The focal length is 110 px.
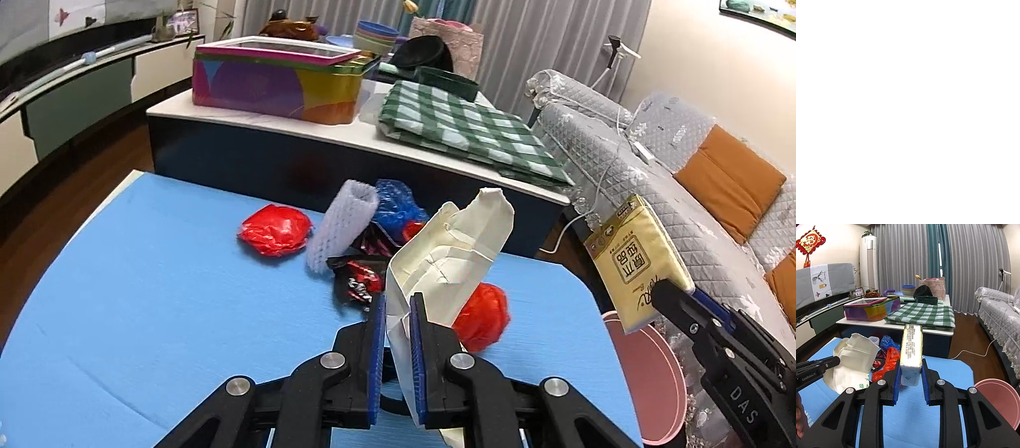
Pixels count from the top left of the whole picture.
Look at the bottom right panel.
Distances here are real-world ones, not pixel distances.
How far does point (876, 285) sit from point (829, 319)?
3.964ft

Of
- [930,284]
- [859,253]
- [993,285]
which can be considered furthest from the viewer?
[859,253]

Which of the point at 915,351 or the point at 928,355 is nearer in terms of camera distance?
the point at 915,351

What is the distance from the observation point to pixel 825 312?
3.520 ft

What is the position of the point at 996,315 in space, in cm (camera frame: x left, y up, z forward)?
(-87.3, 20.5, 76.0)

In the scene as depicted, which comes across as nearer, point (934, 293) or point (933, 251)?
point (934, 293)

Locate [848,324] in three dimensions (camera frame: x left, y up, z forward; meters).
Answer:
(0.299, 0.058, 0.466)

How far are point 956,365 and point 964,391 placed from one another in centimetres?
29.1

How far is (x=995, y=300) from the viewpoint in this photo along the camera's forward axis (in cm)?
113.2

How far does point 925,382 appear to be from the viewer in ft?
0.28

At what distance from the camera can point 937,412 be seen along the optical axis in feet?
0.64

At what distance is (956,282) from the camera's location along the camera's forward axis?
1.71 meters

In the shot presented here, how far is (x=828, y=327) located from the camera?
51.06 inches

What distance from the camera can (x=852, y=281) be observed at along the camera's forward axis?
150.6 centimetres

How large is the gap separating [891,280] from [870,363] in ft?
7.57

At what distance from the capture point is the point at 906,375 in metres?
0.12

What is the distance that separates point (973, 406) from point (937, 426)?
191 mm
